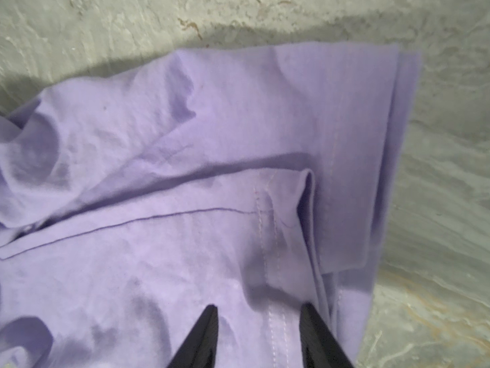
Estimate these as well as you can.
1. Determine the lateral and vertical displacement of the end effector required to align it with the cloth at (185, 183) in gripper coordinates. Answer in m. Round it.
The gripper should go 0.04 m to the left and 0.04 m up.
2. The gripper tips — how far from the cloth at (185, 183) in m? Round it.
Something like 0.07 m.
